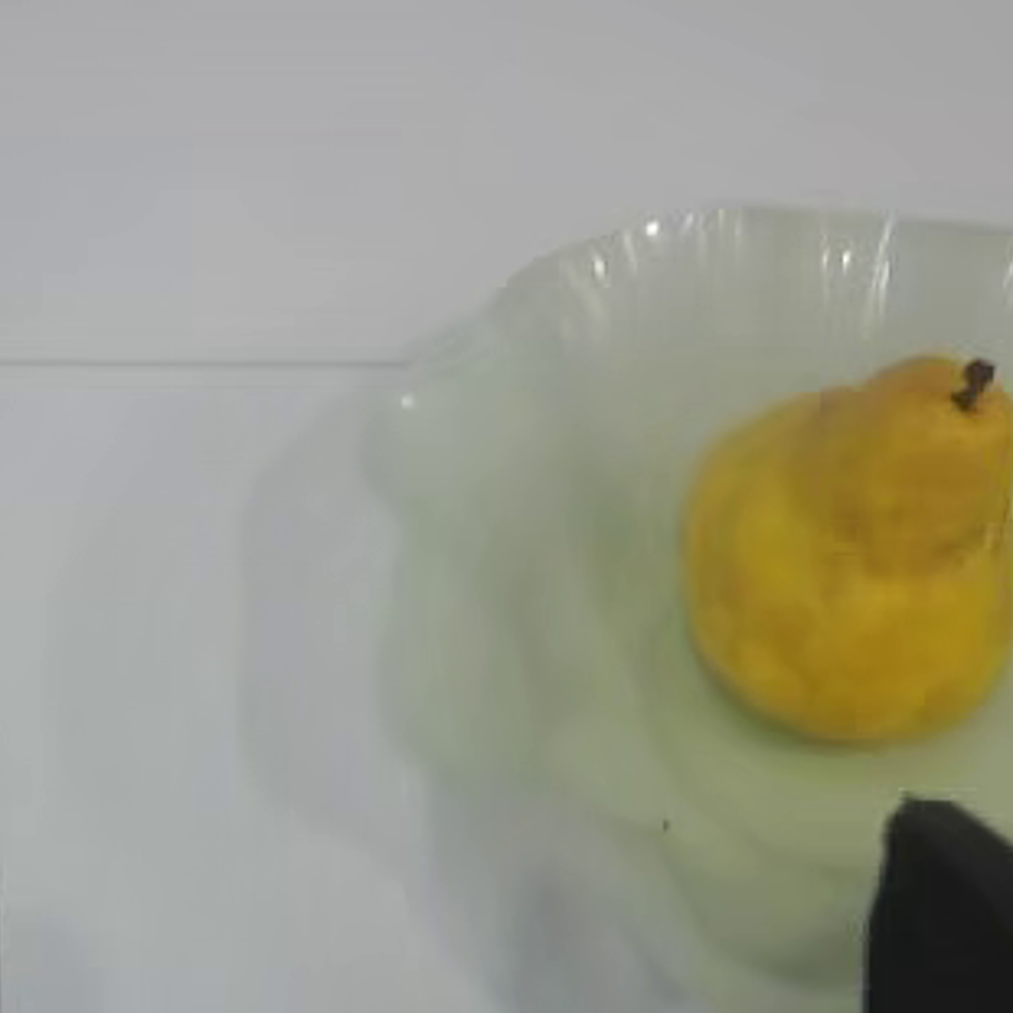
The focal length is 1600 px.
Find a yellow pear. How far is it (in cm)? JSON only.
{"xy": [861, 553], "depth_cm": 30.5}
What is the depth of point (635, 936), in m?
0.303
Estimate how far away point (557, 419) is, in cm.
36.6
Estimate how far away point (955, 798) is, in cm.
32.5
